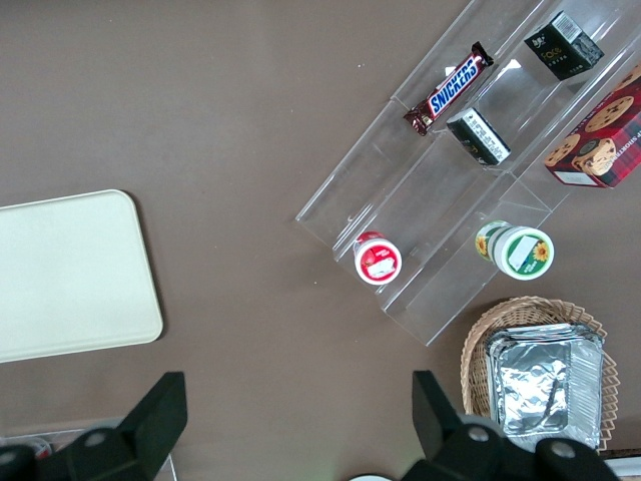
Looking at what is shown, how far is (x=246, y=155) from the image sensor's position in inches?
23.14

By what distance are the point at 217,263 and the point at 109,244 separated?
167 millimetres

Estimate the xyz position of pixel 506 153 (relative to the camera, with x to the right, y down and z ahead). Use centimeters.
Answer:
(19.3, -9.0, 42.9)

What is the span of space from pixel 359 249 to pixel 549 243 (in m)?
0.186

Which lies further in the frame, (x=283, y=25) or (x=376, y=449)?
(x=376, y=449)

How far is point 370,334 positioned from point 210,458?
35.2cm

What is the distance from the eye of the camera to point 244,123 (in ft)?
1.900

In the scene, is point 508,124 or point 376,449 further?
point 376,449

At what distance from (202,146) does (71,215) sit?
0.231 m

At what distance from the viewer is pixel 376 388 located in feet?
2.142

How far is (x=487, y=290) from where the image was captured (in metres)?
0.625

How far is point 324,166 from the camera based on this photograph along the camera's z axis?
0.589 metres

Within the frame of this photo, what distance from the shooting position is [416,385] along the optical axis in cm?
13.2

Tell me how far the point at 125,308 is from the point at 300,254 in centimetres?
29.4

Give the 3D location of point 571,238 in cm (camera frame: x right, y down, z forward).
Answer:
(37.1, 0.2, 60.6)

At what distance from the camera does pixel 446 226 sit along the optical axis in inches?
23.60

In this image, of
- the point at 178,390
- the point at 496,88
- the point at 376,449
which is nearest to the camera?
the point at 178,390

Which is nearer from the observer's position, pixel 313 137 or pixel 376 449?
pixel 313 137

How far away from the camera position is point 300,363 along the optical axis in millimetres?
647

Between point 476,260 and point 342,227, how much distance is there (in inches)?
7.93

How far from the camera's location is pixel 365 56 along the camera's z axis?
0.560 m

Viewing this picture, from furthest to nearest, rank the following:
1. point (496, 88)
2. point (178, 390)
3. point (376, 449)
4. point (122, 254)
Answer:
point (376, 449) → point (122, 254) → point (496, 88) → point (178, 390)

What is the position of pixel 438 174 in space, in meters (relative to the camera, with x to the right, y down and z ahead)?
(0.165, -0.093, 0.587)
